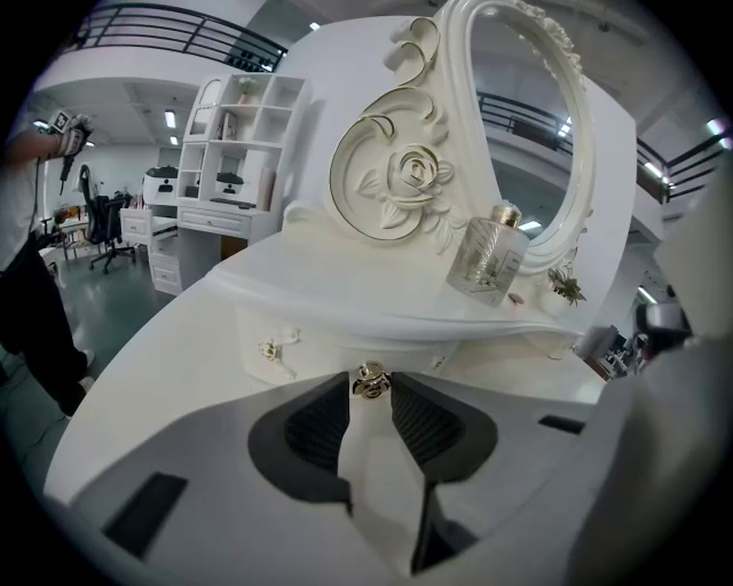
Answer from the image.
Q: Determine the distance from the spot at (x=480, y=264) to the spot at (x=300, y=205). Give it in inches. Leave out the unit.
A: 7.4
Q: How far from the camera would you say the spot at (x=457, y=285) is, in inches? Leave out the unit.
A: 6.3
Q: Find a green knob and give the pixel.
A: not in frame
